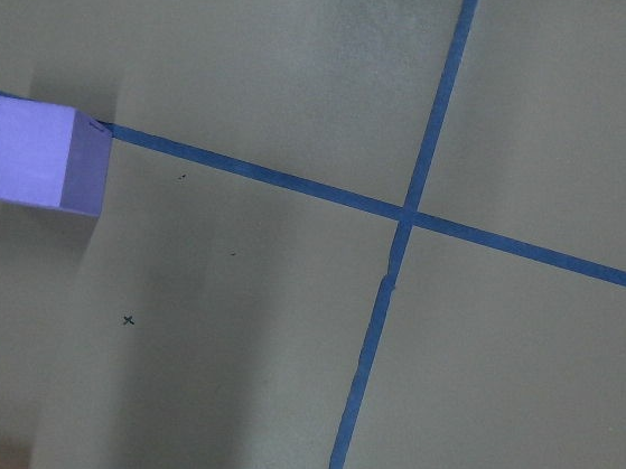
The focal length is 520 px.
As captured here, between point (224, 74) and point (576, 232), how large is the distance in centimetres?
27.2

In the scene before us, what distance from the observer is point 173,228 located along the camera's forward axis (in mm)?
360

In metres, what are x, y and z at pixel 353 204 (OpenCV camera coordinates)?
(0.028, -0.021, 0.364)

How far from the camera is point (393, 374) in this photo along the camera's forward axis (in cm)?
35.9

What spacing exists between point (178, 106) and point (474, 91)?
0.686 feet

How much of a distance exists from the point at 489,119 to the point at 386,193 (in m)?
0.091

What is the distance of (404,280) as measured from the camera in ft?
1.190

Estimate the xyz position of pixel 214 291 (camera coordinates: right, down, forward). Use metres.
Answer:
(-0.068, 0.040, 0.358)

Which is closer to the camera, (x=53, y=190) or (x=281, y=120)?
(x=53, y=190)

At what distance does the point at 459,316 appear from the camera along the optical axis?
0.363 metres

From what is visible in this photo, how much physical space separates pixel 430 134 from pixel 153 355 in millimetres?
247

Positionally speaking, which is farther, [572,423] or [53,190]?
[572,423]

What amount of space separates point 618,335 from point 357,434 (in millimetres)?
197

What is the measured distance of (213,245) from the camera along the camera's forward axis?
36.0cm

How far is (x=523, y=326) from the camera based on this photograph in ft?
1.193

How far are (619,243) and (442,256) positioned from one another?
0.416 ft

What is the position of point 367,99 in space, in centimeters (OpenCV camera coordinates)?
(3.9, -9.6, 36.9)

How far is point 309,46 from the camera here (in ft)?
1.211

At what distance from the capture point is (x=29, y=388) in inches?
13.80

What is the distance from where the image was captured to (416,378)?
1.179ft
